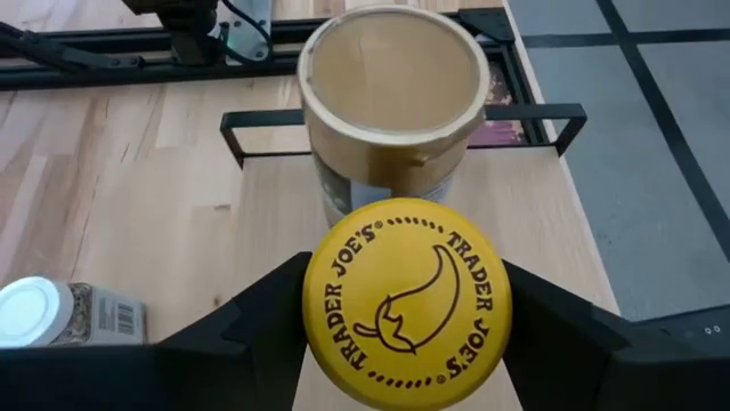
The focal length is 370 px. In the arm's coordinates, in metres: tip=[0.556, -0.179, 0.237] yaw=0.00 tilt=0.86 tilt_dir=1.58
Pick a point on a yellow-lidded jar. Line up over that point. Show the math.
Yellow-lidded jar: at (406, 303)
Going straight down, the gripper lands at: (402, 271)
Gap right in the picture: about -0.002 m
Gap up in the picture: about -0.016 m
Picture right, in the arm's axes = (cos(yaw), sin(yaw)) = (cos(0.00), sin(0.00)) = (1.000, 0.000)
Picture up, in the arm's axes = (-sin(yaw), cos(yaw)) = (0.000, 1.000)
Move = gap right * picture right + gap up * picture up = -0.002 * (1.000, 0.000) + (-0.016) * (0.000, 1.000) = (-0.002, -0.016) m
Target = tip + move = (0.556, -0.179) + (-0.002, -0.016) = (0.554, -0.195) m
Distance to move = sqrt((-0.002)^2 + (-0.016)^2) = 0.016 m
Lined up to begin with (within 0.02 m)? 0.016 < 0.02, so yes
